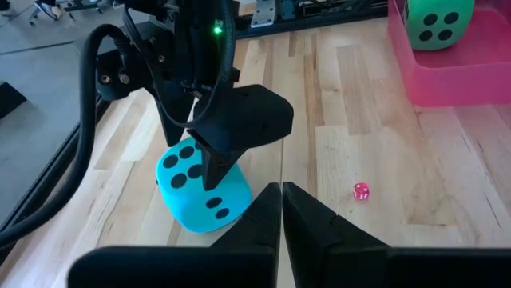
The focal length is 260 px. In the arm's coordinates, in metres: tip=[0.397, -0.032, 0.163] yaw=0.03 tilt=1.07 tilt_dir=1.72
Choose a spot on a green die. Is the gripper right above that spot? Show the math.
Green die: pixel (435, 18)
Where the gripper would land: below the picture
Gap right in the picture ≈ 0.229 m
Gap up in the picture ≈ 0.328 m
Picture right, in the arm's axes = (cos(yaw), sin(yaw)) = (cos(0.03), sin(0.03)) = (1.000, 0.030)
Picture up, in the arm's axes = (-sin(yaw), cos(yaw)) = (-0.030, 1.000)
Move = gap right × picture right + gap up × picture up = 0.229 × (1.000, 0.030) + 0.328 × (-0.030, 1.000) = (0.219, 0.335) m
New position = tip + move = (0.397, -0.032) + (0.219, 0.335) = (0.616, 0.303) m
Length of the move = √(0.219² + 0.335²) = 0.400 m
Lined up (within 0.02 m)? 0.400 ≥ 0.02, so no
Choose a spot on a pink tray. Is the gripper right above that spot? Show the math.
Pink tray: pixel (458, 76)
Where the gripper would land: below the picture
Gap right in the picture ≈ 0.202 m
Gap up in the picture ≈ 0.199 m
Picture right, in the arm's axes = (cos(yaw), sin(yaw)) = (cos(0.03), sin(0.03)) = (1.000, 0.030)
Picture up, in the arm's axes = (-sin(yaw), cos(yaw)) = (-0.030, 1.000)
Move = gap right × picture right + gap up × picture up = 0.202 × (1.000, 0.030) + 0.199 × (-0.030, 1.000) = (0.196, 0.205) m
New position = tip + move = (0.397, -0.032) + (0.196, 0.205) = (0.593, 0.173) m
Length of the move = √(0.196² + 0.205²) = 0.284 m
Lined up (within 0.02 m)? 0.284 ≥ 0.02, so no
